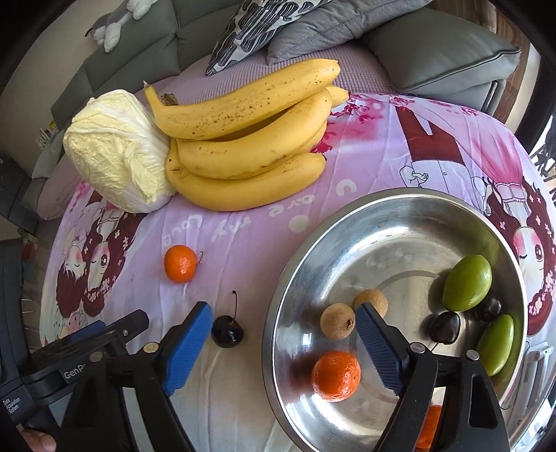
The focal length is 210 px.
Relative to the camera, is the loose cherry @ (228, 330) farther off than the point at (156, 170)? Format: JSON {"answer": false}
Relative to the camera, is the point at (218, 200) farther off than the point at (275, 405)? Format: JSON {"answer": true}
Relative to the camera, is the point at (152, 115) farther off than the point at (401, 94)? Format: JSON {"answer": false}
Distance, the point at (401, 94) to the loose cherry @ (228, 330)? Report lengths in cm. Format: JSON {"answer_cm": 41.7}
